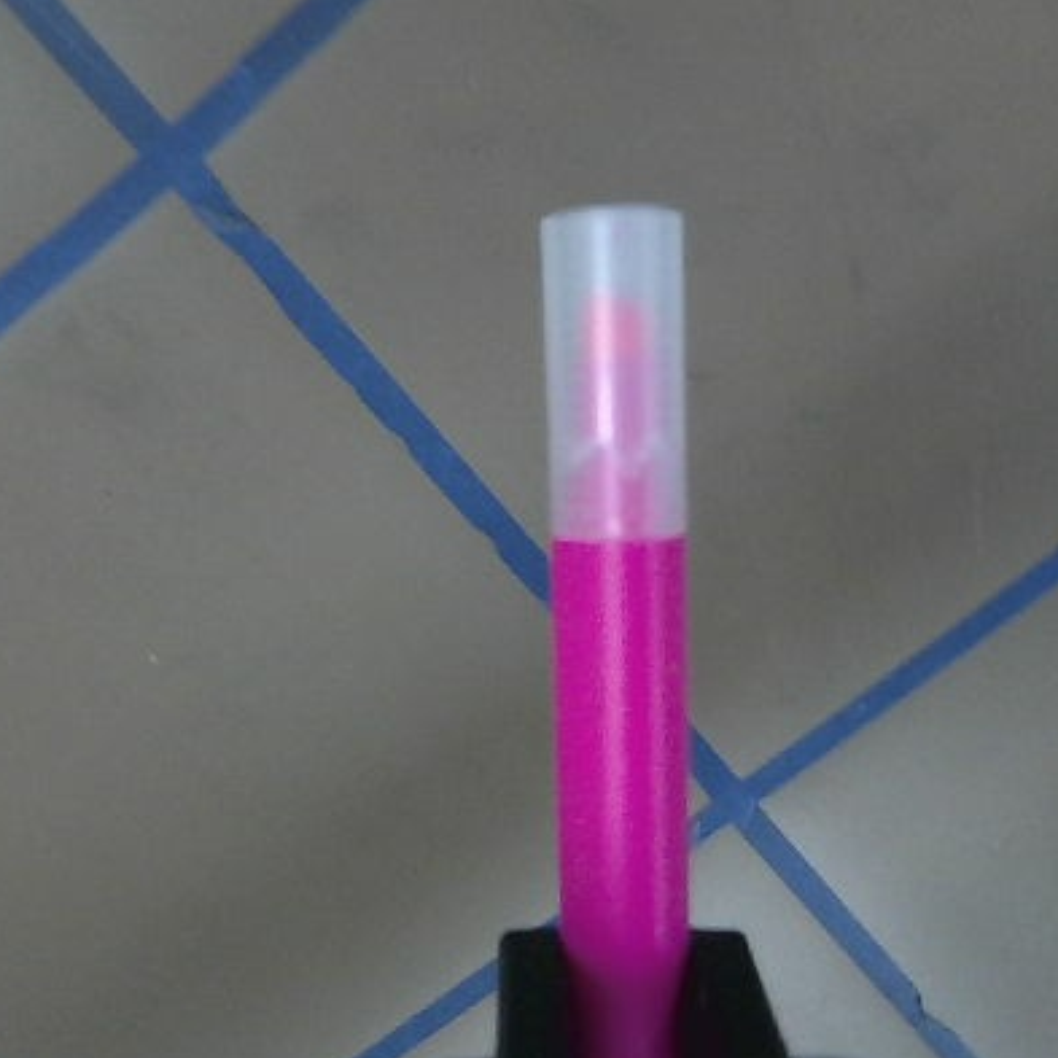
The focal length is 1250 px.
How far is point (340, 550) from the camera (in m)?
0.336
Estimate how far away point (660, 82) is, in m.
0.301
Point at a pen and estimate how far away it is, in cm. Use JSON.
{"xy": [612, 259], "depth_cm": 14.3}
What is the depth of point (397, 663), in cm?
35.0
